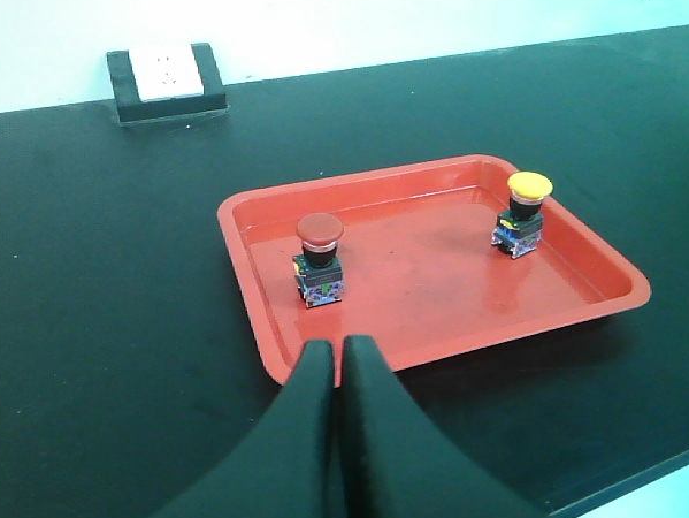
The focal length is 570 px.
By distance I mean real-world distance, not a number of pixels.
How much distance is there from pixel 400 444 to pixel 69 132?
0.778 m

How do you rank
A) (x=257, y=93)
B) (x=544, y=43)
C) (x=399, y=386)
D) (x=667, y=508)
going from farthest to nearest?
(x=544, y=43) > (x=257, y=93) > (x=667, y=508) > (x=399, y=386)

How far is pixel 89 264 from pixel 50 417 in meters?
0.170

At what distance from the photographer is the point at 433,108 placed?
0.826 m

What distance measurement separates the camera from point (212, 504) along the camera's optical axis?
6.4 cm

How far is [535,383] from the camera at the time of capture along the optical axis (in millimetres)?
439

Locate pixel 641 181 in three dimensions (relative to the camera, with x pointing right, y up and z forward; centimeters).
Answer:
(35.2, 9.3, 67.9)

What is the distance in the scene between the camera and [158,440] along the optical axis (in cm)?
39.3

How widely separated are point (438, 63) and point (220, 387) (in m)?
0.734

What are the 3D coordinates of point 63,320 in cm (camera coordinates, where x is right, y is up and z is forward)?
(-23.4, -5.1, 47.7)

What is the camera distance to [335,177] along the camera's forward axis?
0.607 meters

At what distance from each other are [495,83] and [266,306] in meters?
0.614

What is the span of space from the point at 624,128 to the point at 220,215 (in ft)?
1.900

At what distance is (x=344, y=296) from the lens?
50.4 centimetres

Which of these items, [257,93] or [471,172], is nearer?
[471,172]

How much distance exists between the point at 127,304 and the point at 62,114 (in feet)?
1.392

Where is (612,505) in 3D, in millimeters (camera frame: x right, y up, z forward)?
(171, -157, 374)

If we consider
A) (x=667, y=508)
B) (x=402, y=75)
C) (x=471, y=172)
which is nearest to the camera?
(x=667, y=508)

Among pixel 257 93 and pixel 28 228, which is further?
pixel 257 93

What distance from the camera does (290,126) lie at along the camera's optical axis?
77.4cm

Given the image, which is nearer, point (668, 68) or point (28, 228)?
point (28, 228)

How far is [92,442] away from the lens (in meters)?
0.390

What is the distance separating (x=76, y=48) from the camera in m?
0.768
